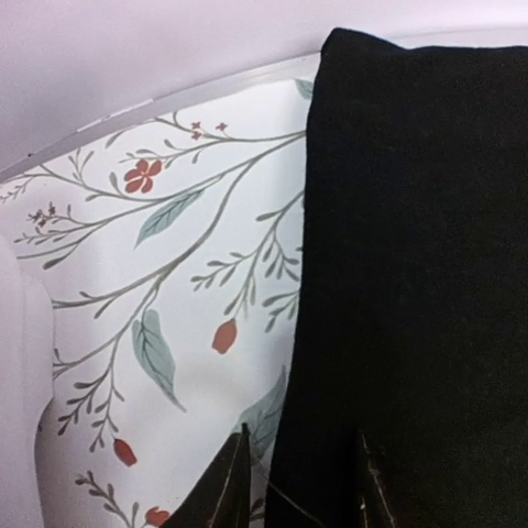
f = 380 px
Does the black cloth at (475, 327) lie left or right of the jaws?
right

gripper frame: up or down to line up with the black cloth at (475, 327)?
up

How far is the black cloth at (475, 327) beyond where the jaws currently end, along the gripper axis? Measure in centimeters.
1.9

